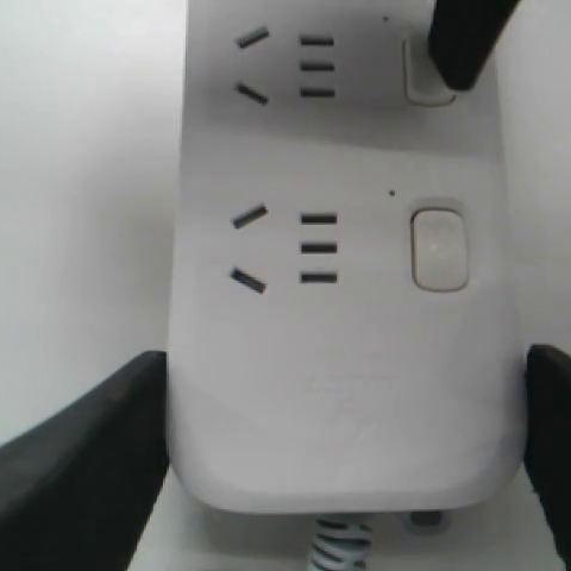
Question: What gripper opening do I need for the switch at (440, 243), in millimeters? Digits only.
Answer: 10

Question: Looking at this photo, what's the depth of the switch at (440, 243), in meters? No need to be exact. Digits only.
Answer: 0.11

